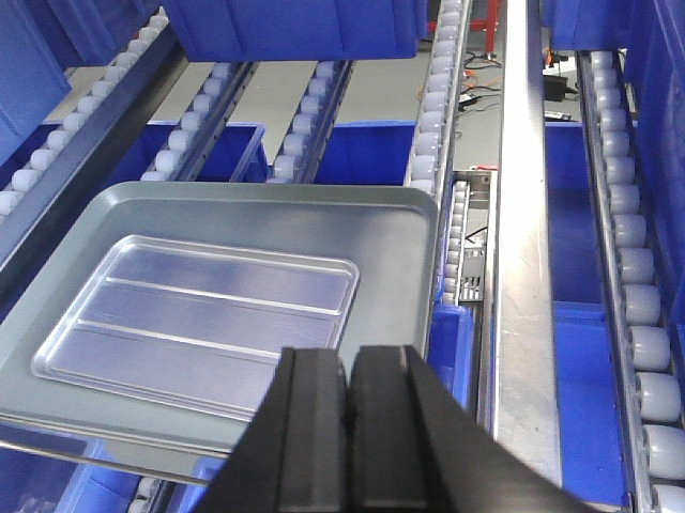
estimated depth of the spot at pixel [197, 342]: 40.3 centimetres.
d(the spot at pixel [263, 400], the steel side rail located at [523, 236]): 35.1 centimetres.
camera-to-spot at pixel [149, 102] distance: 65.1 centimetres.
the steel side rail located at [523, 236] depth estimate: 40.8 centimetres.
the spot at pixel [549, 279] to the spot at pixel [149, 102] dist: 50.9 centimetres.
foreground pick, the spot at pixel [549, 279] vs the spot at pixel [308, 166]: The spot at pixel [549, 279].
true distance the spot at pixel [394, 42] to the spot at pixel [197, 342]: 41.2 centimetres.
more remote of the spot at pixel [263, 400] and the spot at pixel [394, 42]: The spot at pixel [394, 42].
